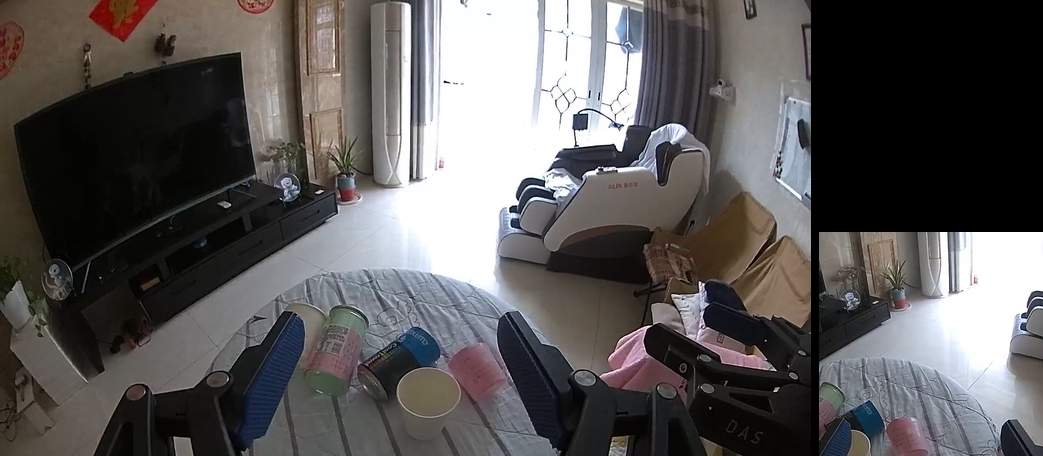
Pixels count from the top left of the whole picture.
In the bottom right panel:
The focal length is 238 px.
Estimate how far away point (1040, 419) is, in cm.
130.2
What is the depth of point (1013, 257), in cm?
287.9
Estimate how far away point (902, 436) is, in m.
0.393
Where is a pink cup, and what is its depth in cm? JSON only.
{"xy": [908, 440], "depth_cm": 38.8}
